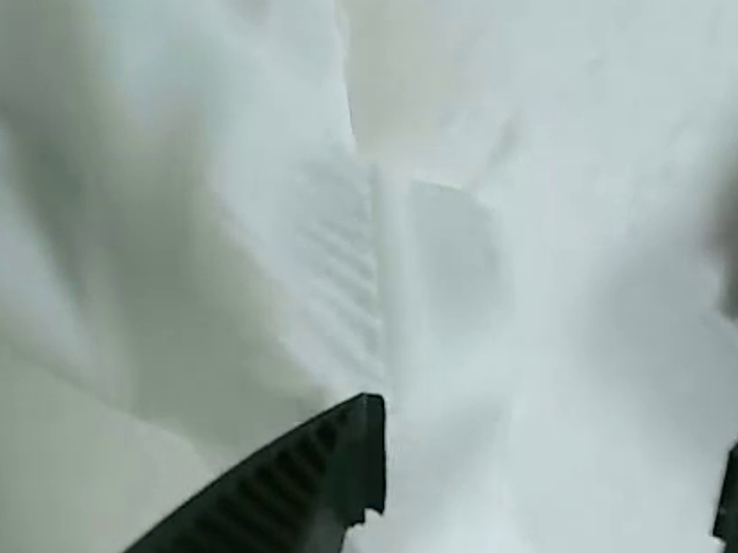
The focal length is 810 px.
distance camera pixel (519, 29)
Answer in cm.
~21.9 cm
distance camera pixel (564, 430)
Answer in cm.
~22.2 cm
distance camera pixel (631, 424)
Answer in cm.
~22.4 cm
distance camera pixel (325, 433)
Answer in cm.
~12.1 cm
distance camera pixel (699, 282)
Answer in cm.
~22.4 cm
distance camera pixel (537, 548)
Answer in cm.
~22.2 cm
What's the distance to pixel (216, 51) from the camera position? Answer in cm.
~21.5 cm
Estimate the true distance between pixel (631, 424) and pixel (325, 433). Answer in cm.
~13.2 cm
